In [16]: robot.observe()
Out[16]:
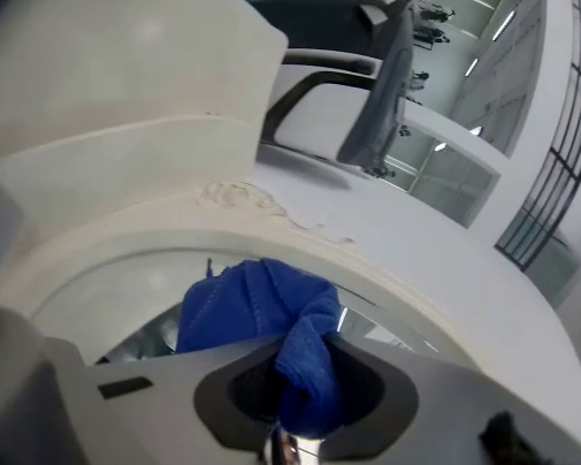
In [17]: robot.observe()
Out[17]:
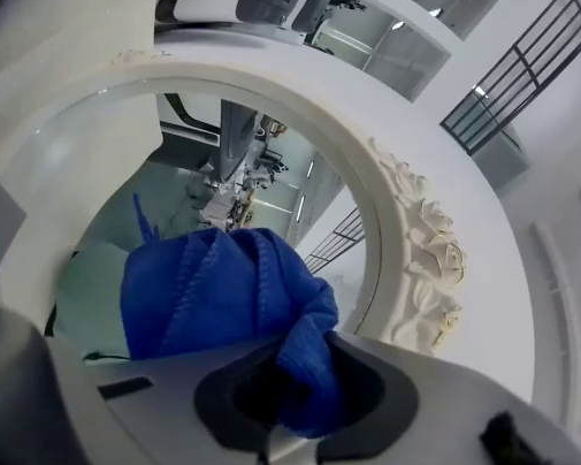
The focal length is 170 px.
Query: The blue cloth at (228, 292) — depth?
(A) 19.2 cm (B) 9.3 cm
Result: B
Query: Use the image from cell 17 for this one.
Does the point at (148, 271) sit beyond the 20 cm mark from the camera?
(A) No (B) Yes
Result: A
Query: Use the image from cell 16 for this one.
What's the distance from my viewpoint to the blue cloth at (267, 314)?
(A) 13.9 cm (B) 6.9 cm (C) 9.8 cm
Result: C
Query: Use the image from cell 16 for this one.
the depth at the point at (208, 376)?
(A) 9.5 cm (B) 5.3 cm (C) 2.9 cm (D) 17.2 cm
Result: B
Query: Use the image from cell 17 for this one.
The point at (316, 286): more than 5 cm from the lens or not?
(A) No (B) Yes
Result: B
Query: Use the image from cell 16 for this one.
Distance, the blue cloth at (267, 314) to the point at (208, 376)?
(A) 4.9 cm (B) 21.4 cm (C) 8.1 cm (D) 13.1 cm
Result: A
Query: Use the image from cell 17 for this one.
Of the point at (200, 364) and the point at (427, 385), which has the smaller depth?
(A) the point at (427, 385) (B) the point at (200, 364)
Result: A
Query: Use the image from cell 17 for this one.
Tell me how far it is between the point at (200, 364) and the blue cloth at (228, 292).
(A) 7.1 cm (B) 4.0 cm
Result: B
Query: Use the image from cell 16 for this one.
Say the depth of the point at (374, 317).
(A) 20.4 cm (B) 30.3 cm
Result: A
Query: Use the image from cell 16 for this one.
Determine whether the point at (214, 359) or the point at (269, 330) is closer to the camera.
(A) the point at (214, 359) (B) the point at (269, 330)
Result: A
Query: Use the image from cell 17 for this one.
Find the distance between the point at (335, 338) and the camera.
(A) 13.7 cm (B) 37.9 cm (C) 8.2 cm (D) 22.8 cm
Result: C
